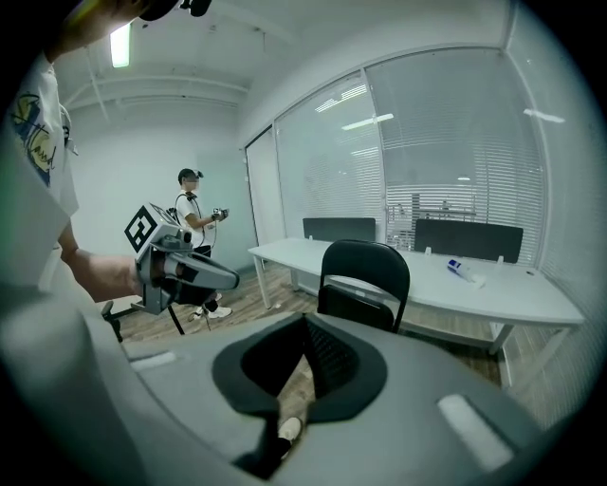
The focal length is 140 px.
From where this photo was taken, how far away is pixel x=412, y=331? 1.04 m
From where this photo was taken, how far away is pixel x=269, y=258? 1.20 m
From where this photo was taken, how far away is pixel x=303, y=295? 1.87 m
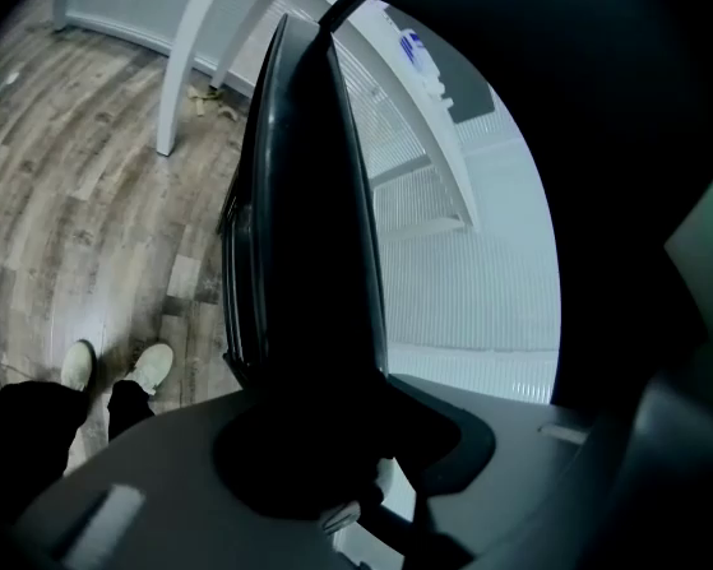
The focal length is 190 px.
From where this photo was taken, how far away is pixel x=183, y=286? 0.54 m
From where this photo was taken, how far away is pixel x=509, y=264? 0.76 m
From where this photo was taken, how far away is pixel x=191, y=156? 0.53 m
